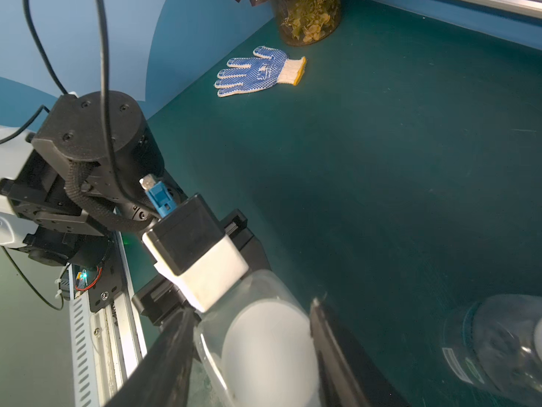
**Which way is the bottle at pixel (521,344), left or right of the gripper jaws?**
Confirmed: right.

**How far ahead along the tool axis is the bottle at pixel (521,344) from the TCP? Roughly is fine.**
Close to 3 cm.

